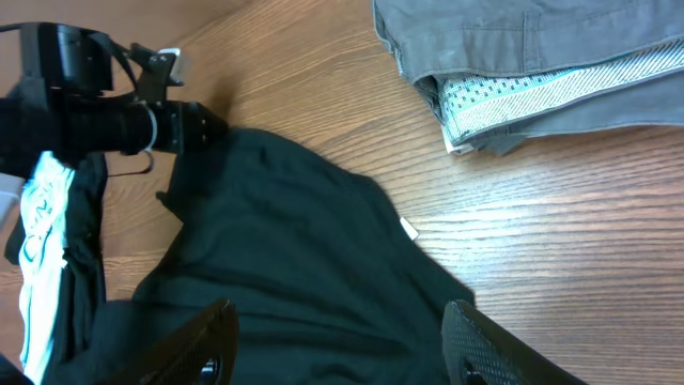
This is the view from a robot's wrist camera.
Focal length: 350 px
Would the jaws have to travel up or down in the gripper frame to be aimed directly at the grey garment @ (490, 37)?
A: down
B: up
B
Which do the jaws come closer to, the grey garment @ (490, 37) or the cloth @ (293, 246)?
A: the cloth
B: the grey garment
B
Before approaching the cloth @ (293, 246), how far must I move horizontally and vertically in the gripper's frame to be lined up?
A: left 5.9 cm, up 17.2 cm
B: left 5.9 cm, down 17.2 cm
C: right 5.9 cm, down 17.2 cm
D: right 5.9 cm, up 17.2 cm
B
